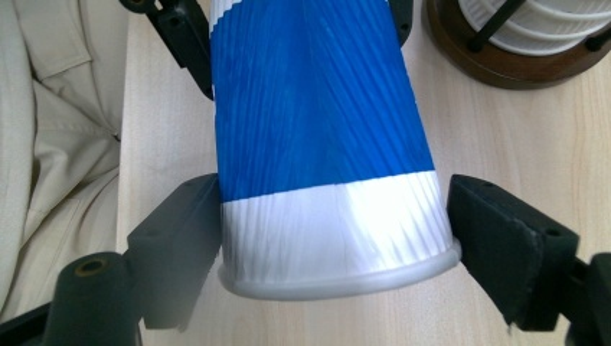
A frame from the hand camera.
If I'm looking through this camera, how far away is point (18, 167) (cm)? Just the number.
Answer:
23.6
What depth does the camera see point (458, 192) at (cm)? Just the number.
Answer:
8.3
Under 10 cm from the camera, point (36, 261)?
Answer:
Nope.
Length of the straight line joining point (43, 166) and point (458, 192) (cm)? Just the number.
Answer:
29.8
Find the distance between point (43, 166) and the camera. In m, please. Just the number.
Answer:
0.247
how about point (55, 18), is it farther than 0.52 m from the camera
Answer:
Nope.
